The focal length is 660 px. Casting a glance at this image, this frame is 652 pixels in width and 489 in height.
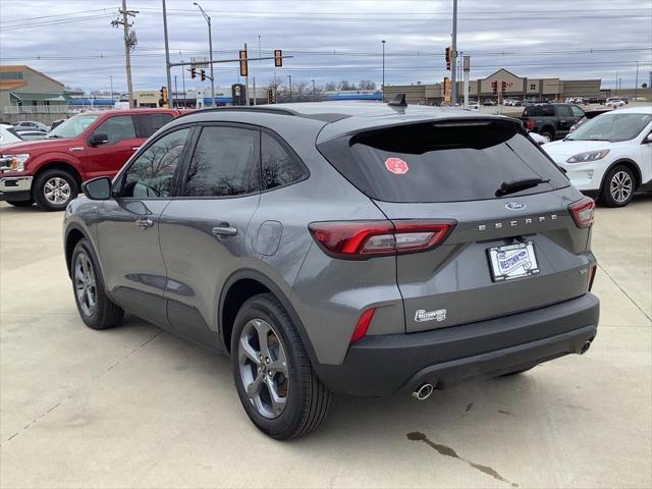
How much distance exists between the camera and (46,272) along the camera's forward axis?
7594 millimetres

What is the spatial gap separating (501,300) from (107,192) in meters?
3.02

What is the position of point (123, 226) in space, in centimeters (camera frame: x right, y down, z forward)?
(-143, -13, 466)

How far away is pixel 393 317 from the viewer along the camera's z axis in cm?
290

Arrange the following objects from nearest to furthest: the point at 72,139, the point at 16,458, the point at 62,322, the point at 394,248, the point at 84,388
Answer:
the point at 394,248 < the point at 16,458 < the point at 84,388 < the point at 62,322 < the point at 72,139

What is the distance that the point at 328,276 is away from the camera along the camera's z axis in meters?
2.95

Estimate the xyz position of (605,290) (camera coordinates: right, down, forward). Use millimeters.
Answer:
(2675, 443, 6309)

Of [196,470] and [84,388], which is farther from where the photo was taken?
[84,388]

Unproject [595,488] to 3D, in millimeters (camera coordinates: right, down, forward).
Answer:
(1245, 1127, 3047)

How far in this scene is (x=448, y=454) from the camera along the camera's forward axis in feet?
11.0

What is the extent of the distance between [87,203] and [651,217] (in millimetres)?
8595

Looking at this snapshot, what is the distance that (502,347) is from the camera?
3076mm

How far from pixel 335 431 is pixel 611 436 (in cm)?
148

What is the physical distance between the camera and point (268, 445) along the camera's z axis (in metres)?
3.47

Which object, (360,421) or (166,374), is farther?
(166,374)

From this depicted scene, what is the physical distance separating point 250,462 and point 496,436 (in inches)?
51.8

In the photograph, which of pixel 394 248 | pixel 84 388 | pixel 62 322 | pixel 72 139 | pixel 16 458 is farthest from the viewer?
pixel 72 139

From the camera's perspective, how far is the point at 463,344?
296cm

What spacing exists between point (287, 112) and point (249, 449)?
1.83 meters

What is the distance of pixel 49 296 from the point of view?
6.55 m

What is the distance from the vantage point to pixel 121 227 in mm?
4684

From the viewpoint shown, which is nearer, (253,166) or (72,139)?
(253,166)

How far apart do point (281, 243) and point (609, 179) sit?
30.9 feet
